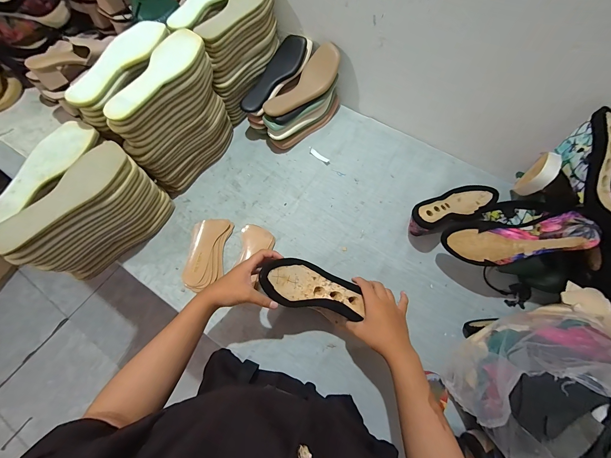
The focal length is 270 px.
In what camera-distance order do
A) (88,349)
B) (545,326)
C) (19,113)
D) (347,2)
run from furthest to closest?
1. (88,349)
2. (19,113)
3. (347,2)
4. (545,326)

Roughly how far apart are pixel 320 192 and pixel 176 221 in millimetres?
353

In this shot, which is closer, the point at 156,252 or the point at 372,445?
the point at 372,445

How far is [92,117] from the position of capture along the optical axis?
1.660 ft

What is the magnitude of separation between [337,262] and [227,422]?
41.7 centimetres

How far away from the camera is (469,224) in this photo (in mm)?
514

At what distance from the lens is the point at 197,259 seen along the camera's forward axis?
23.86 inches

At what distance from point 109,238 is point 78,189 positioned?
0.12 m

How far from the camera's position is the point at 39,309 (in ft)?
4.31

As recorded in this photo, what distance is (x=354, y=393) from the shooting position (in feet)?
1.63

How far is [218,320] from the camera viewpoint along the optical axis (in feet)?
1.83

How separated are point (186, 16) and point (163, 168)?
0.34m

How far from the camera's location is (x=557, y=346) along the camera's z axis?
1.148 feet

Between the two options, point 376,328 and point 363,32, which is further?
point 363,32

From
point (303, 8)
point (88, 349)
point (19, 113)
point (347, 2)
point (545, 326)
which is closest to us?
point (545, 326)

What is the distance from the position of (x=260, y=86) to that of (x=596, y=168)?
0.68 m

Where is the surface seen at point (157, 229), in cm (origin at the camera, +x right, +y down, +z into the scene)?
(-34.5, 0.1, 64.0)

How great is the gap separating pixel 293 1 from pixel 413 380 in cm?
81.3

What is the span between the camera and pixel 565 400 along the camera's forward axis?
0.36 m

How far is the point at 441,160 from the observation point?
2.363 ft

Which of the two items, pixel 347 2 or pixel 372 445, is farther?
pixel 347 2

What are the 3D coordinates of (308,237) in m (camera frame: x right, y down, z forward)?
(0.007, 0.020, 0.636)

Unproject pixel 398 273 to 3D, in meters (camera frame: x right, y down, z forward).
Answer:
(0.204, 0.098, 0.601)
